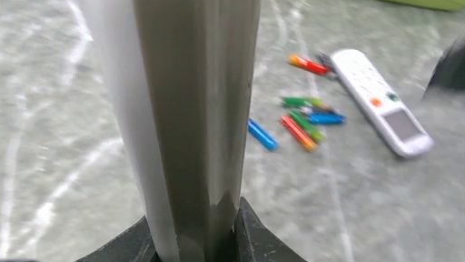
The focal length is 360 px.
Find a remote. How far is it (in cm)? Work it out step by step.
Location: (399, 127)
Edge pixels: (338, 51), (419, 154)
Size in pixels = √((419 - 338)² + (154 - 51)²) = 131 px
Real size ≈ 14.8 cm
Depth = focal length × real size / size in pixels = 360 × 14.8 / 131 = 40.7 cm
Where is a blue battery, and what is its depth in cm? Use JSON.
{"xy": [255, 131], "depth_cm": 34.8}
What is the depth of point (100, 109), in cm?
33.1
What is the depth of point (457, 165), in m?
0.399
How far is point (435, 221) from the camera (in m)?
0.354
